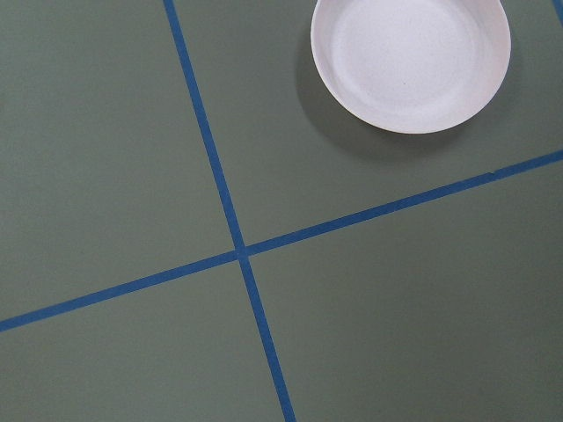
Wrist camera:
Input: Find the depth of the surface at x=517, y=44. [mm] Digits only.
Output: 435
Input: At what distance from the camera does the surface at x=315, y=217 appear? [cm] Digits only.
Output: 41.8
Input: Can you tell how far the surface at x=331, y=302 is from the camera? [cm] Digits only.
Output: 40.9
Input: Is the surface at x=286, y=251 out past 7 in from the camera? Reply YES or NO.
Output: YES
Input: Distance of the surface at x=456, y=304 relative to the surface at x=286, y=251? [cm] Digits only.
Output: 17.8
